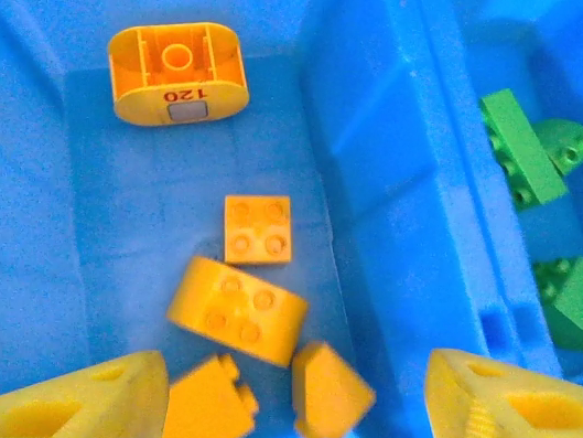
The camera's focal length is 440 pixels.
<question>Suppose the robot spins its wrist half a turn around the camera's viewing axis. Would the yellow brick at (258, 222) then appear left or right of the green brick at (535, 181)?
A) right B) left</question>
<answer>A)</answer>
<question>In a mirrored, selfie-style preview of this shot, which way from the yellow lego at (331, 396) is the green brick at (535, 181): left or right?
A) right B) left</question>
<answer>B)</answer>
